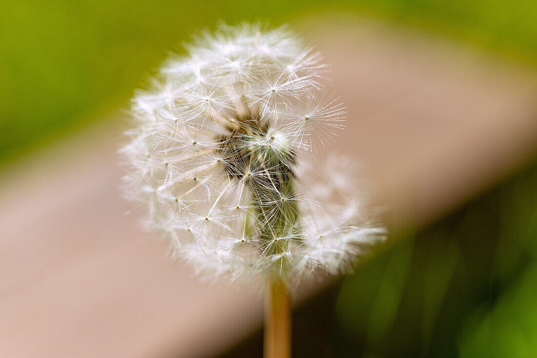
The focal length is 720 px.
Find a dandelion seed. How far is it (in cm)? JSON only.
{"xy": [247, 159], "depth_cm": 10.5}
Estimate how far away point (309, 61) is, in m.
0.116
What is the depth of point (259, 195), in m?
0.105
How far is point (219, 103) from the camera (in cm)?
10.9
